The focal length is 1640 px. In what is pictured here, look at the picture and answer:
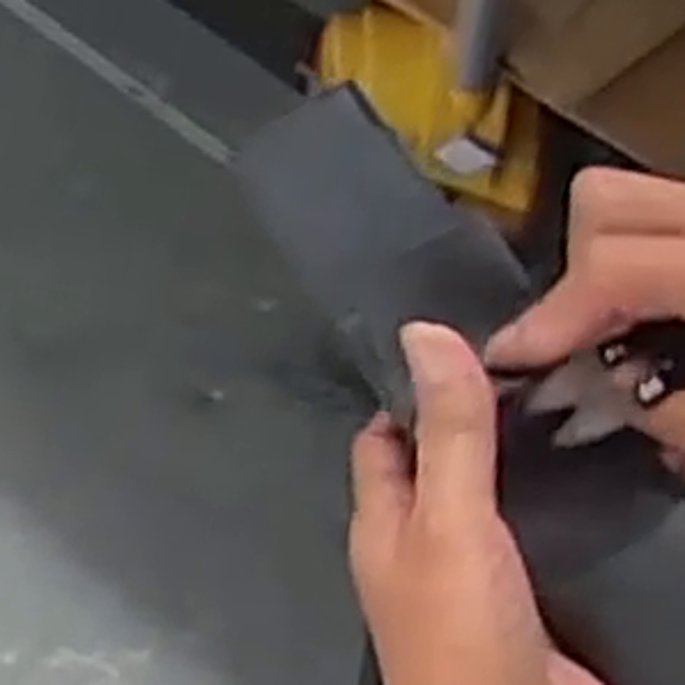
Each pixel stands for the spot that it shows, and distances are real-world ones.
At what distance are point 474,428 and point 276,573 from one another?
3.155 ft

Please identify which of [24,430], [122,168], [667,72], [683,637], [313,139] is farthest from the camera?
[122,168]

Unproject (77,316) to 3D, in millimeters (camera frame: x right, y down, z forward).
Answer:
(-231, -23, 1423)

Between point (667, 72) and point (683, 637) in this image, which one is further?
point (667, 72)

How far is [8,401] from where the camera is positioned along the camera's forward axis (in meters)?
1.40

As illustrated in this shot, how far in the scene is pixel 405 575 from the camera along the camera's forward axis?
380 millimetres

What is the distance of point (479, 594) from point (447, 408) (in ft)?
0.15

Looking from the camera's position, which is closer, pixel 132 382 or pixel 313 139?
pixel 313 139

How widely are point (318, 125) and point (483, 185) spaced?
92.1 cm

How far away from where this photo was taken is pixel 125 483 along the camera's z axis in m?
1.37

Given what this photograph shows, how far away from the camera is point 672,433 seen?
0.41 metres

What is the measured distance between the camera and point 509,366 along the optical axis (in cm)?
41.1

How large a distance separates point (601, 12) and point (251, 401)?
1.433ft

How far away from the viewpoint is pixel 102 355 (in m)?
1.41

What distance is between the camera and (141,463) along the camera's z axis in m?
1.38

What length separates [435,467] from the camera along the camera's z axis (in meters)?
0.39

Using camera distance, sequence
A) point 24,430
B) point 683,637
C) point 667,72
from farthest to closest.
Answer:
point 24,430 > point 667,72 > point 683,637

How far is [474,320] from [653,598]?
8.1 centimetres

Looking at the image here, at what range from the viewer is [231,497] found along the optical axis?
1366 millimetres

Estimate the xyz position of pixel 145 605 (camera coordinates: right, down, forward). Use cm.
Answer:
(-15.7, 21.0, 131.5)

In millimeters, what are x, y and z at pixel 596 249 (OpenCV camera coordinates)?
(60, -22, 390)

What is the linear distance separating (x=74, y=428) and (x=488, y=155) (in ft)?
1.37
